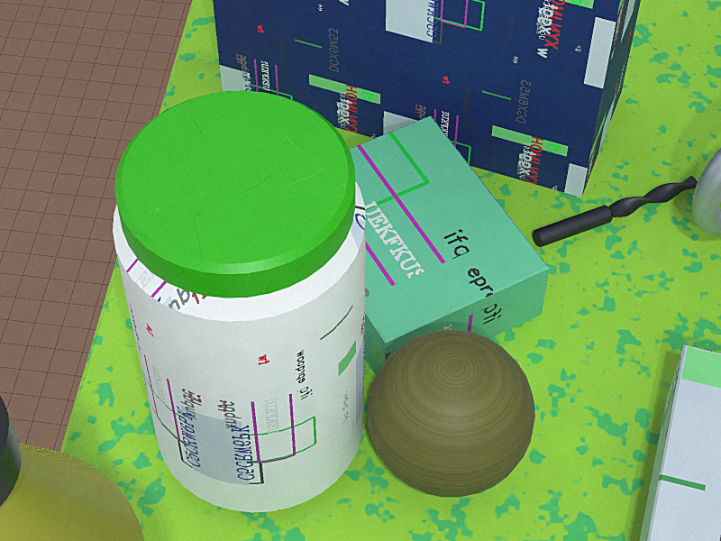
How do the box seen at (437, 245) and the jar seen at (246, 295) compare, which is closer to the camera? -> The jar
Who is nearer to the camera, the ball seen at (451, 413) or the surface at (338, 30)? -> The ball seen at (451, 413)
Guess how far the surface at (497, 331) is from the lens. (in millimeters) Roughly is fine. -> Approx. 545 millimeters
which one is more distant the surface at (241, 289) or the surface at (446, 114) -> The surface at (446, 114)
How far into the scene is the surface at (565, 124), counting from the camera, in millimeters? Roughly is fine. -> Approx. 558 millimeters
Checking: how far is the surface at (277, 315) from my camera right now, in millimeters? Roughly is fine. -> Approx. 406 millimeters
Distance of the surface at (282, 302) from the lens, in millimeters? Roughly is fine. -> Approx. 406 millimeters
